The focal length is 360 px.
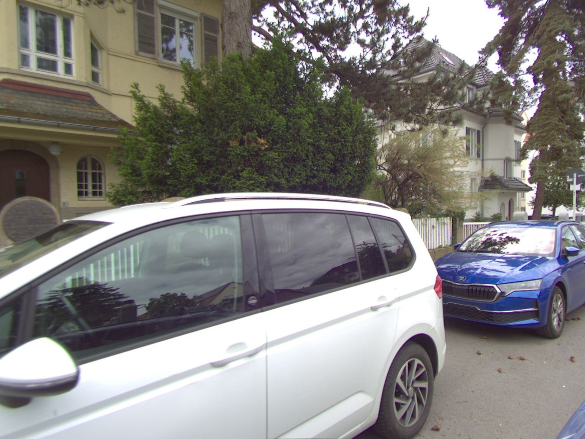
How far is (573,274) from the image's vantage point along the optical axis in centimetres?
485

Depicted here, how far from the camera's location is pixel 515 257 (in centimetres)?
481

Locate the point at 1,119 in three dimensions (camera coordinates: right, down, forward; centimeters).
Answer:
(-577, -191, 747)

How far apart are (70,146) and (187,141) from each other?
493 centimetres

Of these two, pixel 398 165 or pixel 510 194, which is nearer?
pixel 398 165

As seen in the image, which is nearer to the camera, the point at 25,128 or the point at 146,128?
the point at 146,128

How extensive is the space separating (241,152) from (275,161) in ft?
2.31

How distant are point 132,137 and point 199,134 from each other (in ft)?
6.80

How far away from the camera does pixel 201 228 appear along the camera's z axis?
66.8 inches

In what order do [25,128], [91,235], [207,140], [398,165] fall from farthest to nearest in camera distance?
[398,165]
[25,128]
[207,140]
[91,235]

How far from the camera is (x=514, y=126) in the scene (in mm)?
25051

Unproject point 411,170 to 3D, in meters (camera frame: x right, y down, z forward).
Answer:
(3.34, -1.33, 10.04)

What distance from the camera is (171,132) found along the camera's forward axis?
665cm

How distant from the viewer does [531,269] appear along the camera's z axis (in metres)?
4.44

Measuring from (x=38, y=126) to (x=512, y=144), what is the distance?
27167 millimetres

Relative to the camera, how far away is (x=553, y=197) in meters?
26.2

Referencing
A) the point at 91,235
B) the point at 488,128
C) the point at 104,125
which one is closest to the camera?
the point at 91,235

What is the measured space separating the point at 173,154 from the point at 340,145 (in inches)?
115

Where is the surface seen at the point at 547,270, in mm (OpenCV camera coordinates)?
(3269, 624, 4506)

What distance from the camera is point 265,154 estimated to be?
576cm

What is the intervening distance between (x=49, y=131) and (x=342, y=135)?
648 cm

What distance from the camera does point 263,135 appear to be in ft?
19.1

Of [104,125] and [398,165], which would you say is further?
[398,165]
